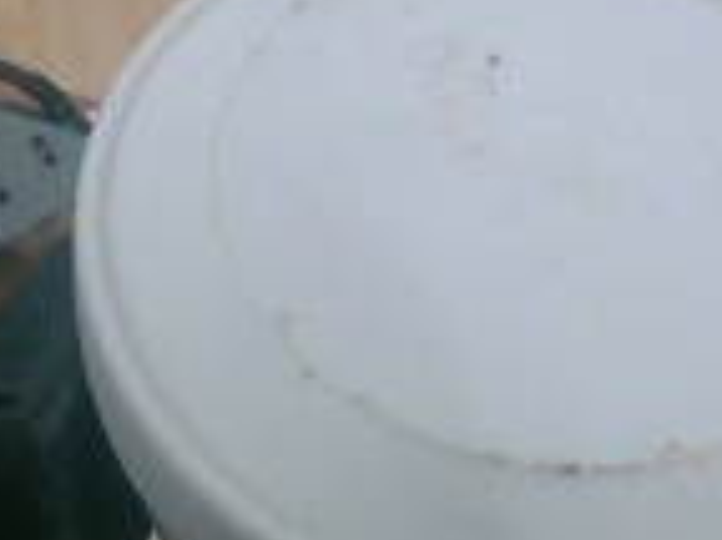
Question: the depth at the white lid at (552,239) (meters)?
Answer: 0.066 m

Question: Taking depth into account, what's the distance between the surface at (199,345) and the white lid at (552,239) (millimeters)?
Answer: 22 mm

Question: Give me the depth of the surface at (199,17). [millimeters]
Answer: 76 mm

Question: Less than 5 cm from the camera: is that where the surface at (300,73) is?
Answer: no

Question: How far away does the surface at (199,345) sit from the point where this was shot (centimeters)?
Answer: 6.1 cm

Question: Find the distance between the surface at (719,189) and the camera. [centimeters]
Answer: 6.9 cm

